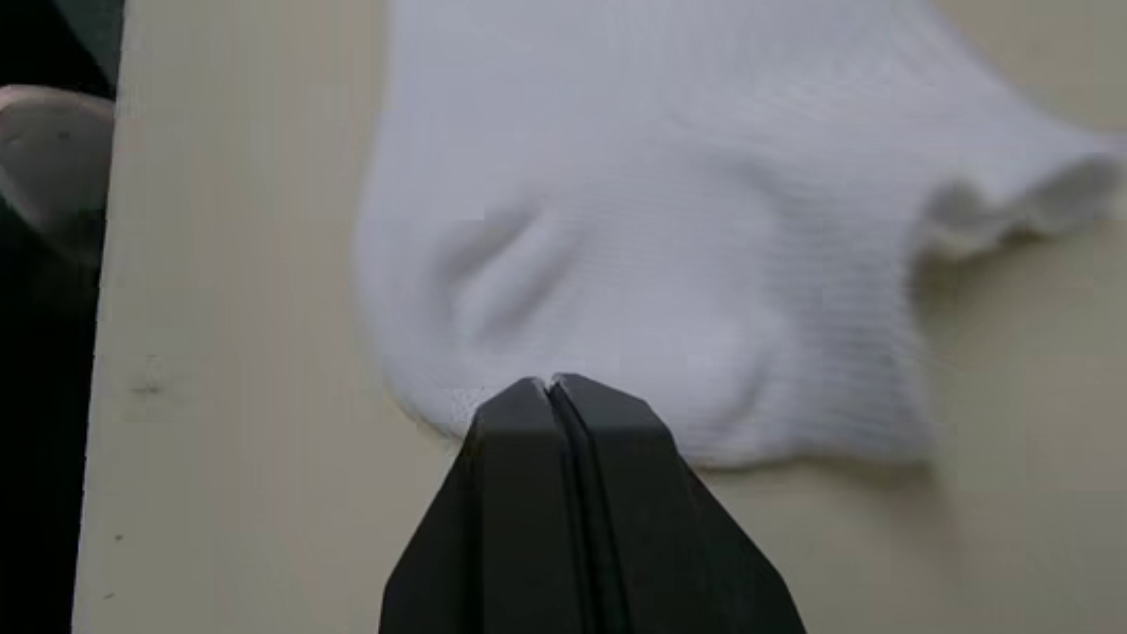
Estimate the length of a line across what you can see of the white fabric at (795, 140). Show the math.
Real size: about 11.4 cm
Opposite edges: (384, 115), (1119, 160)
Size in pixels = sqrt((1119 - 384)^2 + (160 - 115)^2) = 736 px
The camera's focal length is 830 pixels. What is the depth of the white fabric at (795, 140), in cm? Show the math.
Depth = focal length * real size / size in pixels = 830 * 11.4 / 736 = 12.9 cm
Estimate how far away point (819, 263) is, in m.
0.113
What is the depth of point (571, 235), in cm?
12.8
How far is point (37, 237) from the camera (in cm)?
30.6
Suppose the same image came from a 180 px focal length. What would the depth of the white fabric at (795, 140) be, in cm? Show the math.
Depth = focal length * real size / size in pixels = 180 * 11.4 / 736 = 2.8 cm
